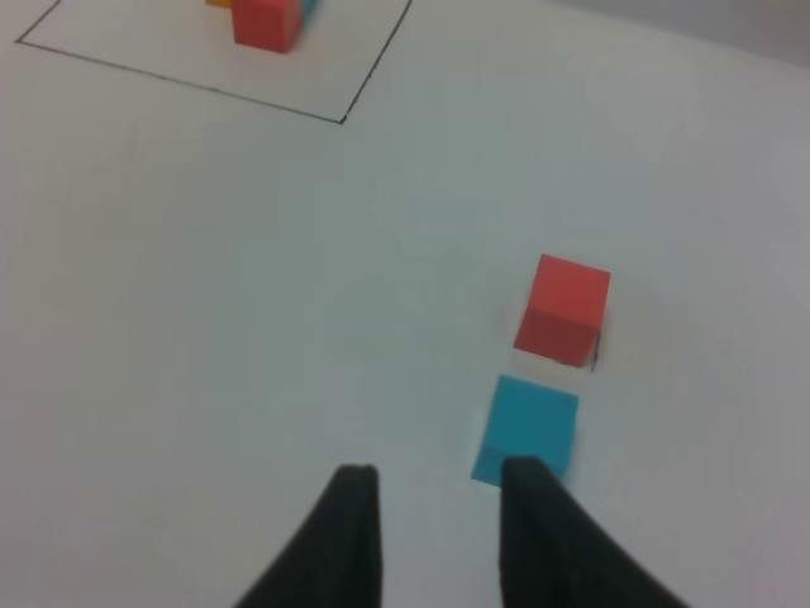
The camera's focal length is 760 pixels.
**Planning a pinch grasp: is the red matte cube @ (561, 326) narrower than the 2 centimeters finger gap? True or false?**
false

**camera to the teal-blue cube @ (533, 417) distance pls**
approx. 36.6 centimeters

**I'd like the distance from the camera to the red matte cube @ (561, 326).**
approx. 41.0 centimeters

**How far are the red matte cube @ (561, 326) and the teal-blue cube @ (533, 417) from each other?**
approx. 6.5 centimeters

